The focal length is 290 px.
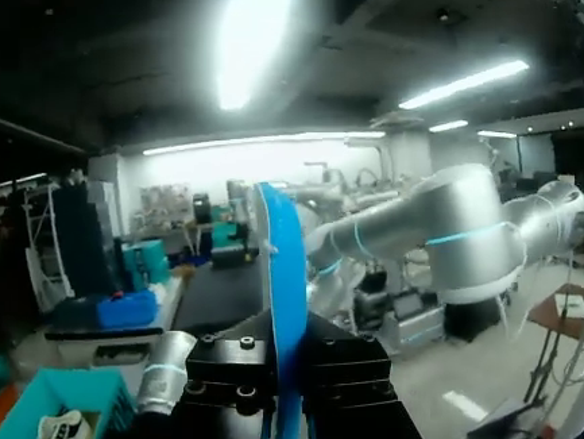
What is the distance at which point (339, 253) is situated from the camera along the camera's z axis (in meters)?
0.493

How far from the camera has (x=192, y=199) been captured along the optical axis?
536.7 centimetres

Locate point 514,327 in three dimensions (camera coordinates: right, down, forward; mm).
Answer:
(1804, 892, 1663)

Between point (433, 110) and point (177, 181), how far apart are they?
569.4 centimetres

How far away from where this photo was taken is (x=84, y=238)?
1.470 metres

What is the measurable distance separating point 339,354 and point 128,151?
621.8 centimetres

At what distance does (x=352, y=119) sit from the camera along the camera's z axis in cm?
559.8

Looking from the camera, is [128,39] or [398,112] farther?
[398,112]

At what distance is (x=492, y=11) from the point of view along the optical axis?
2120 mm

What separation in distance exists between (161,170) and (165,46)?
311.5 cm

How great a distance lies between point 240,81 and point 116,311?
2749 millimetres

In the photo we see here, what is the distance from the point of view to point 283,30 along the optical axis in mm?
2708

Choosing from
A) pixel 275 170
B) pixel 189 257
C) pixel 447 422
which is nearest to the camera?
pixel 447 422

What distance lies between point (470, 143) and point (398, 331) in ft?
19.425

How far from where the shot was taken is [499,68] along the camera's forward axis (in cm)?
249.7

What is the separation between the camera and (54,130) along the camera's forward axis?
12.147 feet

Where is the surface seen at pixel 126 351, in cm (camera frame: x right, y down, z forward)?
(-103.5, 84.2, 143.1)

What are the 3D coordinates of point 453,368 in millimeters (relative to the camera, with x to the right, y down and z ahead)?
(1083, 1001, 1496)

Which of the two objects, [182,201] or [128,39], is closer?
[128,39]

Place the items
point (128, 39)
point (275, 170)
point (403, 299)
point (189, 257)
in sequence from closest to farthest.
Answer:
1. point (403, 299)
2. point (128, 39)
3. point (189, 257)
4. point (275, 170)

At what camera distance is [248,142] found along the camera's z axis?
216.49 inches

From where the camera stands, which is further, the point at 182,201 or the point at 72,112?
the point at 182,201

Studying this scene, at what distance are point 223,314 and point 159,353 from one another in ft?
3.046
